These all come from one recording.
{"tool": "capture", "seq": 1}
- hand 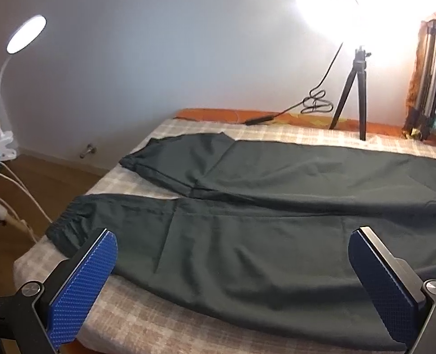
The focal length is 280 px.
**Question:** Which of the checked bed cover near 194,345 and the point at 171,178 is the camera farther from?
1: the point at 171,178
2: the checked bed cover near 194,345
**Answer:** 1

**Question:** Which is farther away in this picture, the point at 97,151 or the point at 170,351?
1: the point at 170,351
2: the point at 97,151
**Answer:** 2

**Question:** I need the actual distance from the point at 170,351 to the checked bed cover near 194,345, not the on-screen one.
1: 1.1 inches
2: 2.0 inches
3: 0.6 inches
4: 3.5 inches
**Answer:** 1

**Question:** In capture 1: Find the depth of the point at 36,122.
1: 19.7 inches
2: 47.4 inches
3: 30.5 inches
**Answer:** 2

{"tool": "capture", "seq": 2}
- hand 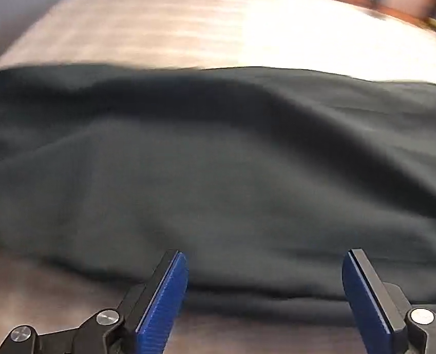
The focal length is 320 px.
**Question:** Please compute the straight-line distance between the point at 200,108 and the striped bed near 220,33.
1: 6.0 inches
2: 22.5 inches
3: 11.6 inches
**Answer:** 1

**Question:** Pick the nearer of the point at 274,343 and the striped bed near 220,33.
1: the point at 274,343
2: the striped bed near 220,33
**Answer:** 1

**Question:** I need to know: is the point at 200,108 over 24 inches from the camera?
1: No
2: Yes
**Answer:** 1

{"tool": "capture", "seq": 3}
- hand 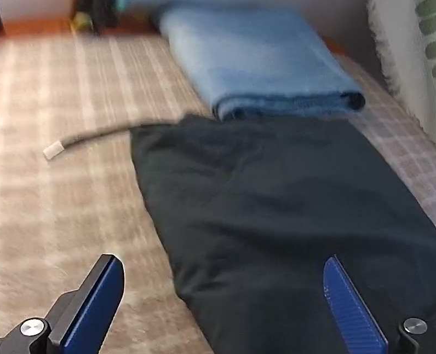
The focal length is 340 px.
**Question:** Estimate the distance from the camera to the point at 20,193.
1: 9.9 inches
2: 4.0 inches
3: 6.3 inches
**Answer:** 1

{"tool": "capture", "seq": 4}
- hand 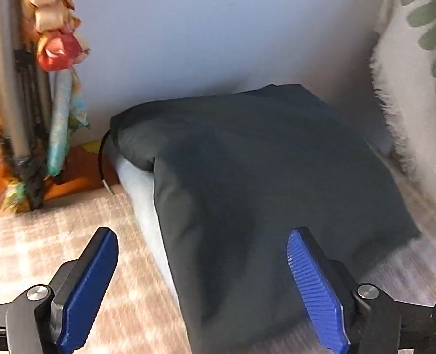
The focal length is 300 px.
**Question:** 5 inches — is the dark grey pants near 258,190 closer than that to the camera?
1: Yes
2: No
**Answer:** 2

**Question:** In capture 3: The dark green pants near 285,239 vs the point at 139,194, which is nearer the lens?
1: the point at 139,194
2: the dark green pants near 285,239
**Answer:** 2

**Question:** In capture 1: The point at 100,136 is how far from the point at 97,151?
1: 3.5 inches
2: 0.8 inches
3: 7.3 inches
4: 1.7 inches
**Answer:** 1

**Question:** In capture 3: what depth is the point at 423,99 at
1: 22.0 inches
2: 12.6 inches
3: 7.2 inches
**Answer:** 1

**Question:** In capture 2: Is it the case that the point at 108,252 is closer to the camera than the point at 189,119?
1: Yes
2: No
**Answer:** 1

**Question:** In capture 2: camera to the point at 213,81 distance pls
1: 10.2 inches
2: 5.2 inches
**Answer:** 1

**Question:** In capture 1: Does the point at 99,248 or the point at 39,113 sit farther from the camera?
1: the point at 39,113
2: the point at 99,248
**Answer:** 1

